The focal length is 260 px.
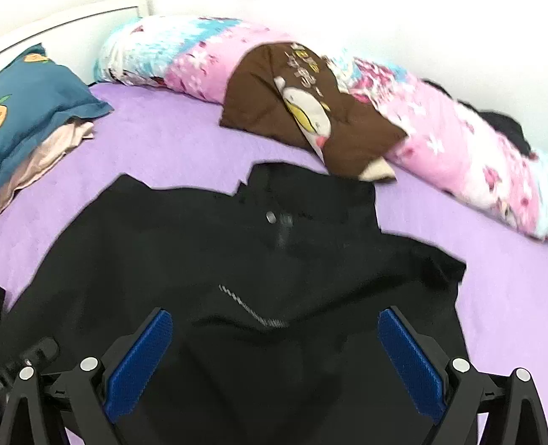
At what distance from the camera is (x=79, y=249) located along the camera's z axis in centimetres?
26.0

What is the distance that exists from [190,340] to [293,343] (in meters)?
0.108

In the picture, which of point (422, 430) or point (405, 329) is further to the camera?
point (422, 430)

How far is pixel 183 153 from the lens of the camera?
0.489 meters

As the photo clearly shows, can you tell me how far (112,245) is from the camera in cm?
28.0

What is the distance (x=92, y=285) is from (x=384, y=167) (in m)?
0.545

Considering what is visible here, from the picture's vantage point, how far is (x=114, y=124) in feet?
1.776

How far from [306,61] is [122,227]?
0.549 m

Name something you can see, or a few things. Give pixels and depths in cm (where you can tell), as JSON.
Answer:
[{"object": "black jacket", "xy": [259, 277], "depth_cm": 29.8}, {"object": "brown duck-print garment", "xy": [302, 105], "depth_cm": 51.8}, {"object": "blue pillow", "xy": [6, 117]}, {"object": "purple bed", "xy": [512, 294]}]

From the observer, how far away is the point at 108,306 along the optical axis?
0.224 m

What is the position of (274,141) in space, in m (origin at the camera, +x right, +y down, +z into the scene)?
(0.000, -0.180, 0.557)

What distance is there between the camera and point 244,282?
28.9cm

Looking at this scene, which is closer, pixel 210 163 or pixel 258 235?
pixel 258 235

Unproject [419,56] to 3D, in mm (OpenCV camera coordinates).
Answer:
(518, -613, 689)

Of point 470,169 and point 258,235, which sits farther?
point 470,169

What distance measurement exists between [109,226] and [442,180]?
689 millimetres

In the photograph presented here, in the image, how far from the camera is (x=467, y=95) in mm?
696

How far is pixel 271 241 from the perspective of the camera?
34.4 cm
